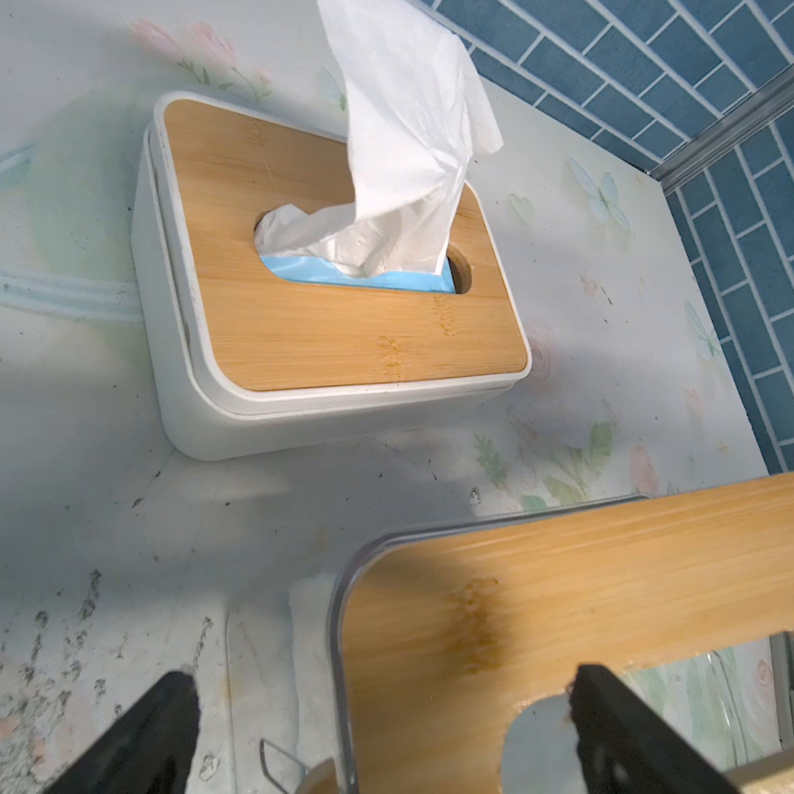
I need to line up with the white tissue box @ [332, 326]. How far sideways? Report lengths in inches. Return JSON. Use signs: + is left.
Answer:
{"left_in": 0.8}
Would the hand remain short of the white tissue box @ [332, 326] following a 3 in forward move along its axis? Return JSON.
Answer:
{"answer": true}
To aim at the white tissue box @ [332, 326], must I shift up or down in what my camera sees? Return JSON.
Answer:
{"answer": "up"}
